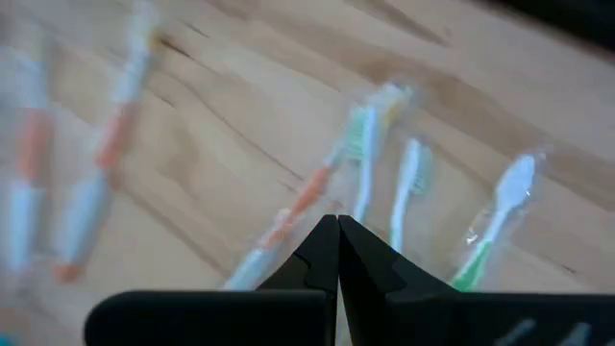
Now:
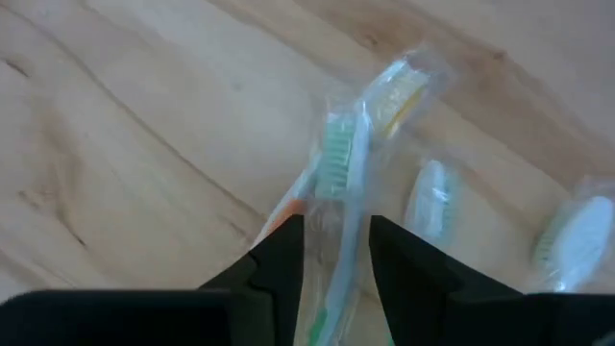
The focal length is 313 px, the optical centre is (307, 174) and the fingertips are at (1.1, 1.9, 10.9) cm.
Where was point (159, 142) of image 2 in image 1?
[242, 138]
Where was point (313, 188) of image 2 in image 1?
[340, 157]
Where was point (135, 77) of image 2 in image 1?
[230, 102]
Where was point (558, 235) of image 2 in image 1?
[499, 183]
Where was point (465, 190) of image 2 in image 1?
[436, 159]
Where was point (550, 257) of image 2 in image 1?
[493, 197]
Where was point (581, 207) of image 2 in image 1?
[515, 164]
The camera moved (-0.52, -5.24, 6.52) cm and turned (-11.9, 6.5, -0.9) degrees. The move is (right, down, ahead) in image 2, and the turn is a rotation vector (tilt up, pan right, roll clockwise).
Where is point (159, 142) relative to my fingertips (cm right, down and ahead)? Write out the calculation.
In image 1: (242, 138)
Lens distortion: small
Without the rotation = (242, 138) rotated by (11.9, -6.5, 0.9) degrees = (201, 66)
Parallax in y = 66 - 142 = -76 px
Pixels from centre = 66 - 174 = -108 px
Depth = (focal length * move down - pixels from centre * move ahead) / parallax = (313 * (-5.24) - (-108) * 6.52) / (-76) = (-1640.12 - (-704.16)) / (-76) = -935.96 / (-76) = 12.3 cm
Right of the camera = (x - centre x) * depth / focal length = (159 - 307) * 12.3 / 313 = -5.8 cm
Down from the camera = (y - centre y) * depth / focal length = (142 - 174) * 12.3 / 313 = -1.3 cm
From the fingertips = (right, down, depth) - fingertips = (-5.8, -1.3, 12.3) - (1.1, 1.9, 10.9) = (-6.9, -3.2, 1.4) cm
Would the fingertips close on that exact spot? no
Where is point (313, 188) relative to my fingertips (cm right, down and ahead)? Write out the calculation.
In image 1: (340, 157)
Lens distortion: small
Without the rotation = (340, 157) rotated by (11.9, -6.5, 0.9) degrees = (306, 91)
Parallax in y = 91 - 188 = -97 px
Pixels from centre = 91 - 174 = -83 px
Depth = (focal length * move down - pixels from centre * move ahead) / parallax = (313 * (-5.24) - (-83) * 6.52) / (-97) = (-1640.12 - (-541.16)) / (-97) = -1098.96 / (-97) = 11.3 cm
Right of the camera = (x - centre x) * depth / focal length = (313 - 307) * 11.3 / 313 = 0.2 cm
Down from the camera = (y - centre y) * depth / focal length = (188 - 174) * 11.3 / 313 = 0.5 cm
From the fingertips = (right, down, depth) - fingertips = (0.2, 0.5, 11.3) - (1.1, 1.9, 10.9) = (-0.9, -1.4, 0.4) cm
Would the fingertips close on that exact spot? maybe
